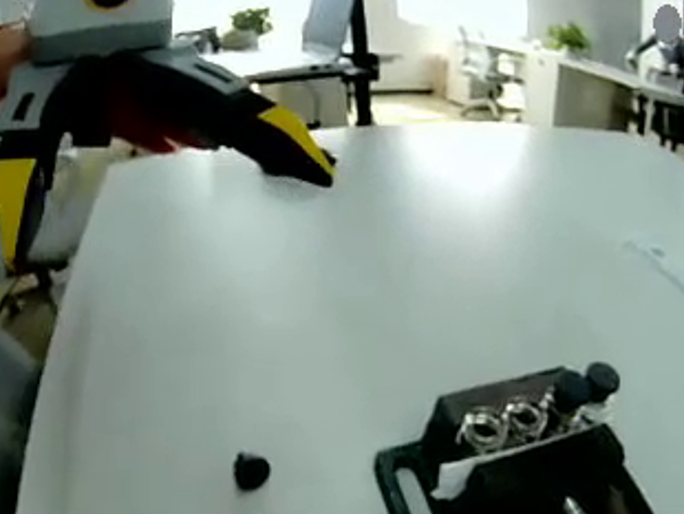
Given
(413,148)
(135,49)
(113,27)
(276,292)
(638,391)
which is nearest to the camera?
(113,27)

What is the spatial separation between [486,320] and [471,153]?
41.0 cm

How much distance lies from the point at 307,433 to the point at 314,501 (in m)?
0.044

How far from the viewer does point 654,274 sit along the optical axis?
0.409 m

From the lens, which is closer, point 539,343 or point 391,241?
point 539,343

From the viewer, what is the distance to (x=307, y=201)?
1.660 ft

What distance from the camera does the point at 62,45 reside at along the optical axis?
19.2cm

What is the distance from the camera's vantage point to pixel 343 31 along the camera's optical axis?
769 millimetres

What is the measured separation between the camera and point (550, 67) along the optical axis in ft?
11.290

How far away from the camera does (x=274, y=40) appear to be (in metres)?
3.157

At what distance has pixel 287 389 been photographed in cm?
26.8

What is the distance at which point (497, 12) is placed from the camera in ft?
14.846

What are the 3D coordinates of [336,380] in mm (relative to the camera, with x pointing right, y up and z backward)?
(-2, -74, -277)

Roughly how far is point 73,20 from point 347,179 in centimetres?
40.2

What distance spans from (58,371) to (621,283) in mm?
479

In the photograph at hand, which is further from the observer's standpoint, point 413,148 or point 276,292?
point 413,148

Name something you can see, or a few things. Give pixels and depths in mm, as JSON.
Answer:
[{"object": "vise", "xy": [561, 482], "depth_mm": 170}, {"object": "stoppers", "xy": [250, 473], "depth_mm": 204}]

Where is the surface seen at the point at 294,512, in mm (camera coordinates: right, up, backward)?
(-19, -120, -197)
